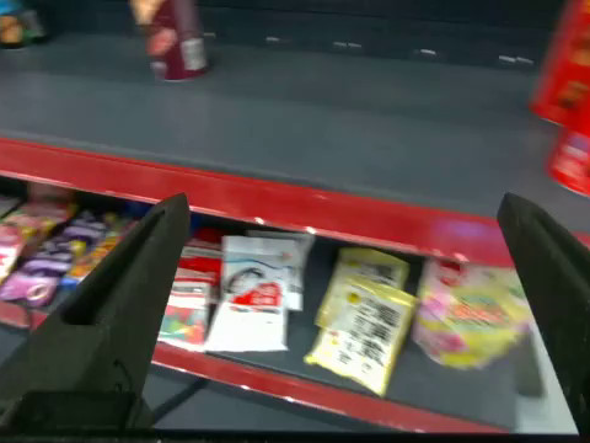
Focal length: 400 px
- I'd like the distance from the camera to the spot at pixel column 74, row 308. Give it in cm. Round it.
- 8 cm.
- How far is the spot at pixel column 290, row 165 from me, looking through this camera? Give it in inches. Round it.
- I'd say 15 in.
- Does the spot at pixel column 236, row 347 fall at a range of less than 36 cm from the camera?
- No.
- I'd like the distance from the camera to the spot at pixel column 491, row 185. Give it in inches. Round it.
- 14 in, roughly.
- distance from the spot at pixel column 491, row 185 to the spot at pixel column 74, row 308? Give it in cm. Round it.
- Around 34 cm, point to point.
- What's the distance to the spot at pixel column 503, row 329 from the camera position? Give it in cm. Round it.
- I'd estimate 59 cm.
